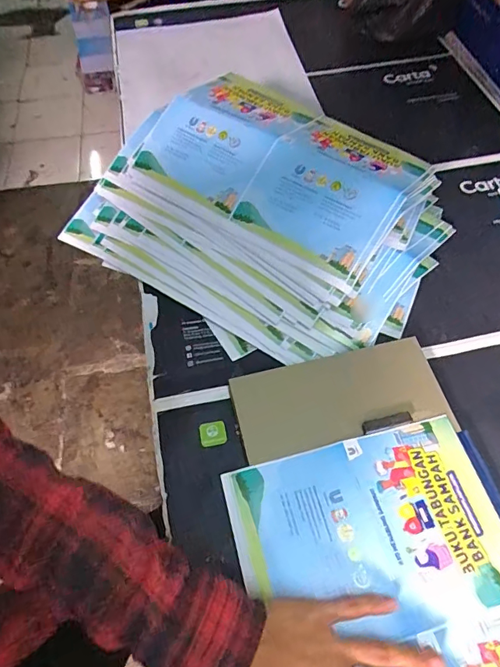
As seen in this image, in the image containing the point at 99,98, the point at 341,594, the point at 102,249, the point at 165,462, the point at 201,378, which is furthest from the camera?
the point at 99,98

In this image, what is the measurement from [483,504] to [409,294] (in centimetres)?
23.4

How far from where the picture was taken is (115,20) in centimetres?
91.4

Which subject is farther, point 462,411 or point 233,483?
point 462,411

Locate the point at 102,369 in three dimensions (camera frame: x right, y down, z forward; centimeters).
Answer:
(-46.0, 11.3, 136.9)

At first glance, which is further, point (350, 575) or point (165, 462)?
point (165, 462)

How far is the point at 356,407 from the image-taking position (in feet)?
1.386

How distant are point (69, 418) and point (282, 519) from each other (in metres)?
1.071

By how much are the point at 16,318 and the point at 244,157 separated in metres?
1.369

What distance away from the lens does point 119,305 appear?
60.54 inches

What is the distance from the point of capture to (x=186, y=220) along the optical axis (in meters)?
0.527

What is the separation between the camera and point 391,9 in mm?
805

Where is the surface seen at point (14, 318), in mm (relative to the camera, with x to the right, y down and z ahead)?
(-849, -56, 1584)

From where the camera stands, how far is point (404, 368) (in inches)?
17.40

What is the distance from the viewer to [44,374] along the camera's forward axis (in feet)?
4.448

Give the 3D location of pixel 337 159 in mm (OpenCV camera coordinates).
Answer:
(98, -196, 495)

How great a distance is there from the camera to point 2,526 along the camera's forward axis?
0.273 m

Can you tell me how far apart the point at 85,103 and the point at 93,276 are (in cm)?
145.5

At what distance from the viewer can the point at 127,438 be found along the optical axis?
4.101ft

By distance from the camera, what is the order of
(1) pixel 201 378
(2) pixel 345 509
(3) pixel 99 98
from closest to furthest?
1. (2) pixel 345 509
2. (1) pixel 201 378
3. (3) pixel 99 98

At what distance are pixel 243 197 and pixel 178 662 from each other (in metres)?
0.426

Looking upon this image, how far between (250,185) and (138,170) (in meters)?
0.151
